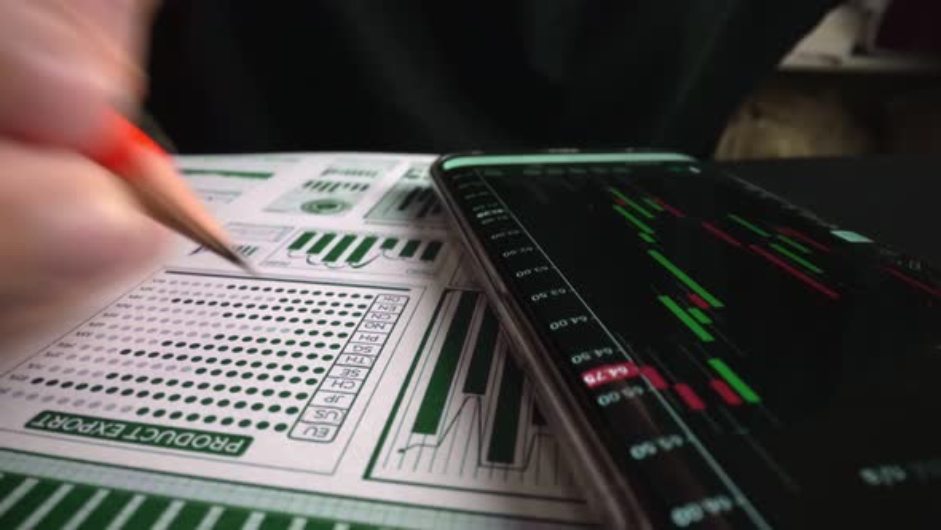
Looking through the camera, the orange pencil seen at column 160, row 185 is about 13 centimeters away.
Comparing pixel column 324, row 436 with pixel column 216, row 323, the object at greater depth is pixel column 216, row 323.
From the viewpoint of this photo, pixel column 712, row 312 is 14 centimeters away.
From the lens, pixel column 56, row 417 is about 13 centimeters away.
